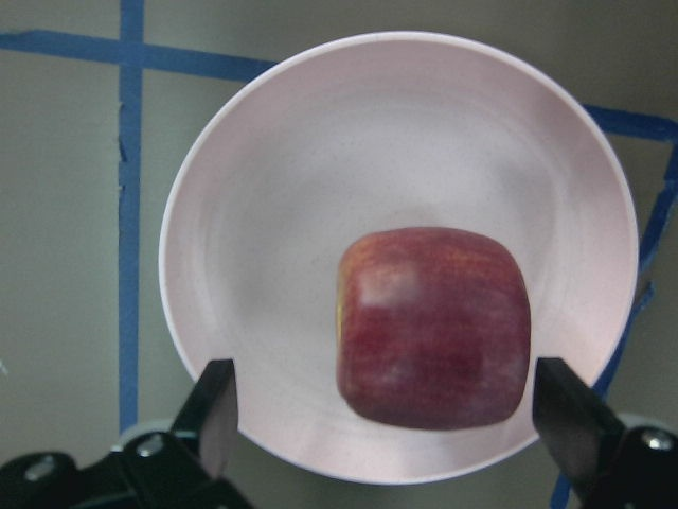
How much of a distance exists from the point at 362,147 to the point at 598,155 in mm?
91

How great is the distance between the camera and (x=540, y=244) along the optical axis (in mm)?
219

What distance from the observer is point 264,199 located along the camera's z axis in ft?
0.703

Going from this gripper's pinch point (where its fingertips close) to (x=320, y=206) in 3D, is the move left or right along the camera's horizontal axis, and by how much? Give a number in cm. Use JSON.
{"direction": "left", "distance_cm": 2.3}

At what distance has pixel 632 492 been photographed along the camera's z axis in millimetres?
82

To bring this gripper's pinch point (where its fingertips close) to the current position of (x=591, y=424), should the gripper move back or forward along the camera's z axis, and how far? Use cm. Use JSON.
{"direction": "back", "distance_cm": 5.0}

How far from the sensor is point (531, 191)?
0.688 ft

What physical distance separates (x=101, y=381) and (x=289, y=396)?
3.97 inches

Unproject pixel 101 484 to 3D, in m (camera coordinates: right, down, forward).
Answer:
(-0.048, 0.045, 0.097)

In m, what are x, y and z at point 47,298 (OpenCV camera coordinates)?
(-0.147, 0.022, 0.242)

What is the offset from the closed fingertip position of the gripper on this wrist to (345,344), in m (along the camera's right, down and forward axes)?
(-0.012, -0.008, 0.005)

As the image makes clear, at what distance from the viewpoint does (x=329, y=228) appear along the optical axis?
8.67 inches

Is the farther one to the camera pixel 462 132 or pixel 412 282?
pixel 462 132

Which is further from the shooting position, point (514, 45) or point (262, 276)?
point (262, 276)

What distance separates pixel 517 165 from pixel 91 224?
0.629 ft

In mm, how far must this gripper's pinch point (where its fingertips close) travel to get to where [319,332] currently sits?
81

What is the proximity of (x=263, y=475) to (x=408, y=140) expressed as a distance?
0.642 feet

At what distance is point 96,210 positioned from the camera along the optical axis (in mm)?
227

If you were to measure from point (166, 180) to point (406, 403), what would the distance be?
142 mm

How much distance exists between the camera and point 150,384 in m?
0.256

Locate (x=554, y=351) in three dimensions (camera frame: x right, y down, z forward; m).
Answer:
(0.094, 0.045, 0.224)

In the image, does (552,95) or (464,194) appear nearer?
(552,95)

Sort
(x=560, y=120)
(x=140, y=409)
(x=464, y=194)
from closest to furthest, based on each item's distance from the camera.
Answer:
(x=560, y=120)
(x=464, y=194)
(x=140, y=409)

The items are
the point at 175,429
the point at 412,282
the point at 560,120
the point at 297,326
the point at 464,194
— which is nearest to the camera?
the point at 175,429

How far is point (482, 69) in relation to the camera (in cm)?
18.1

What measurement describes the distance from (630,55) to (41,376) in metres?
0.314

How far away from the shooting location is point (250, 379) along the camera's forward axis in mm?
234
